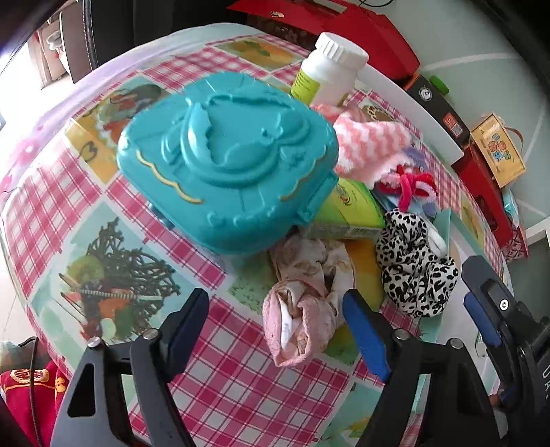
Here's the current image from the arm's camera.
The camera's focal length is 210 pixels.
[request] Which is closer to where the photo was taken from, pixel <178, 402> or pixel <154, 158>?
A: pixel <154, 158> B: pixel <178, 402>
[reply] A
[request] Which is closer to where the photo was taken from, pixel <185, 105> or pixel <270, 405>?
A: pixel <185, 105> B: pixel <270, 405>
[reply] A
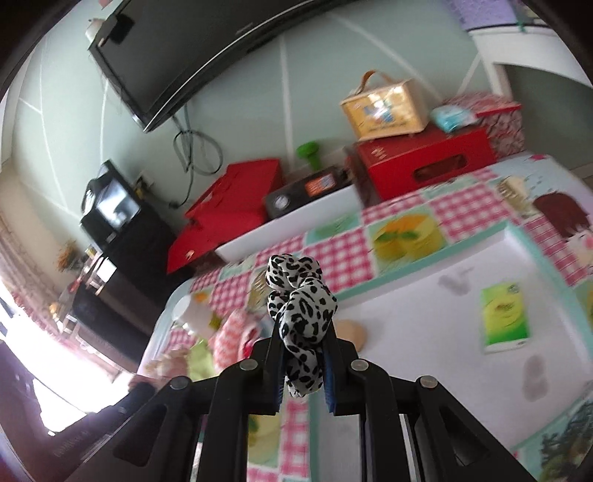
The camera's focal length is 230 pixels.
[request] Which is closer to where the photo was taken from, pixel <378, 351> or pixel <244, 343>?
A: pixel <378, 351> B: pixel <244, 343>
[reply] A
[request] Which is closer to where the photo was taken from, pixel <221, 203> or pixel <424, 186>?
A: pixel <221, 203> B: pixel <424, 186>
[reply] B
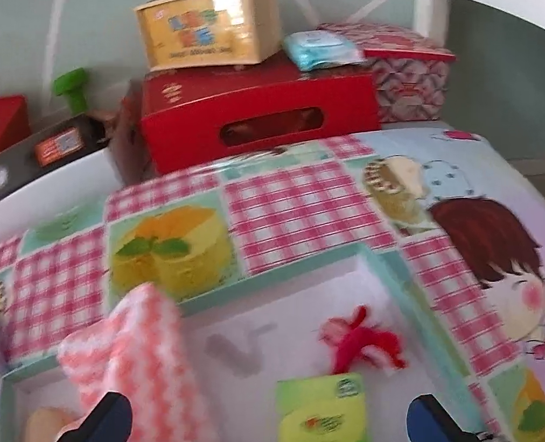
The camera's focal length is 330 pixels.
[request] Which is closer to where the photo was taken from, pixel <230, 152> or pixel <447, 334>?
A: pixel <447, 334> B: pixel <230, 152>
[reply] A
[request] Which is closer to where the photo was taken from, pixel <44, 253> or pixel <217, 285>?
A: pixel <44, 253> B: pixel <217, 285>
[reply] B
